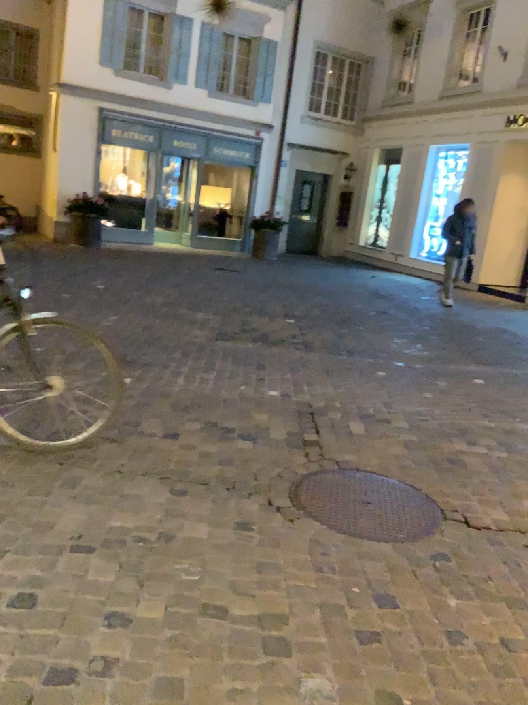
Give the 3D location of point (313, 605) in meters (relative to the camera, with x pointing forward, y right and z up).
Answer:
(2.24, 0.17, -0.86)

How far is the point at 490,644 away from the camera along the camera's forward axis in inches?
84.0

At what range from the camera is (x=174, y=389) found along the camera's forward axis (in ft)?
14.2

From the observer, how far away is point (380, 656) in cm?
201

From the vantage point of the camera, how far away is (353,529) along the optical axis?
283 centimetres

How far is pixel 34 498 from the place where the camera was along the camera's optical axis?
273 cm

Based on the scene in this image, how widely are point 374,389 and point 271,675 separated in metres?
3.17

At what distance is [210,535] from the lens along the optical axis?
2.62 m

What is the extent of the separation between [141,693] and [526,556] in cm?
176

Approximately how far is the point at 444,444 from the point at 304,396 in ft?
3.39

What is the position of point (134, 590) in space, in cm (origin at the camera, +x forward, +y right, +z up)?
(218, -43, -79)

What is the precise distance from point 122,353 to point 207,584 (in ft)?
9.70

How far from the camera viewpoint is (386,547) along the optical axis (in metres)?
2.70

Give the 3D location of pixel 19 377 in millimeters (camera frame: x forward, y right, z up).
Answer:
(3964, -1490, -153)

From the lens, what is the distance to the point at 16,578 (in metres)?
2.16

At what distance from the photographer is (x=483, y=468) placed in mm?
3657

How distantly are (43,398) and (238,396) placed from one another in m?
1.26

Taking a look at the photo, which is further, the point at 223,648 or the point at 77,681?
the point at 223,648

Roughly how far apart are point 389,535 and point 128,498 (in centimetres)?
114
